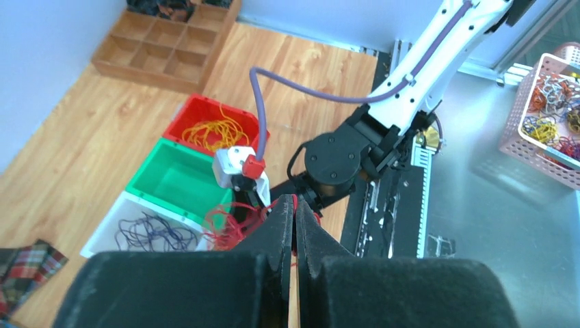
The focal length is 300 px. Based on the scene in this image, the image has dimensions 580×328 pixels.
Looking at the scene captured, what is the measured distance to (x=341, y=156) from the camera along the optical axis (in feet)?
1.006

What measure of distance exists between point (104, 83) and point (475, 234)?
3.001ft

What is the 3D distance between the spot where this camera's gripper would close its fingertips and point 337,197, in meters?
0.225

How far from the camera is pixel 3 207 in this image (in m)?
0.572

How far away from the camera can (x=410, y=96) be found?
0.346m

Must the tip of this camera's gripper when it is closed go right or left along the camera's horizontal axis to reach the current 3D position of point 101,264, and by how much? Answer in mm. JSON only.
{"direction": "left", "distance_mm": 21}

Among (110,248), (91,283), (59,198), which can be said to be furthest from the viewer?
(59,198)

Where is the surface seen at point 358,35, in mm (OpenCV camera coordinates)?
(187, -386, 865)

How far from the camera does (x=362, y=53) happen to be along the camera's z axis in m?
0.812

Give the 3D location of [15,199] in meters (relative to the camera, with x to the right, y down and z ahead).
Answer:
(-0.556, 0.065, 0.580)

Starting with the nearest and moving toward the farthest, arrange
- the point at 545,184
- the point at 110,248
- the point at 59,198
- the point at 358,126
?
the point at 358,126 → the point at 110,248 → the point at 59,198 → the point at 545,184

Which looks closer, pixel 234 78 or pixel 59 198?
pixel 59 198

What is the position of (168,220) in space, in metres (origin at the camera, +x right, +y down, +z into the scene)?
(-0.245, 0.103, 0.568)

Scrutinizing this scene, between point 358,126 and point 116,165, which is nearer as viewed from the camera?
point 358,126

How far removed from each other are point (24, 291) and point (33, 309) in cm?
3.6

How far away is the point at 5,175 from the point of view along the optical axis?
1.968ft

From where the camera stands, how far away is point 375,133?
0.369 metres

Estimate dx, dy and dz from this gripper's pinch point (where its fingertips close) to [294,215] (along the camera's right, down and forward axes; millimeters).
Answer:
(0, 1, -30)

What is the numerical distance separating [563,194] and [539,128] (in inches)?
6.31

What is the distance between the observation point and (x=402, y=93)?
34.8cm

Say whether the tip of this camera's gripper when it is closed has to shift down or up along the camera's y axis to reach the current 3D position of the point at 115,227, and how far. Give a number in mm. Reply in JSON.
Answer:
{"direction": "down", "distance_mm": 89}

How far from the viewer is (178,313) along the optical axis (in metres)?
0.030

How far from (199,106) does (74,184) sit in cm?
30.1

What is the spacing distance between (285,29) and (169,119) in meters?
0.462

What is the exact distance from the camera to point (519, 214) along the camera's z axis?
63.8 centimetres

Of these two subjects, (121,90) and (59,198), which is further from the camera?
(121,90)

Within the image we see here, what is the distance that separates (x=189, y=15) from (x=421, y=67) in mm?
663
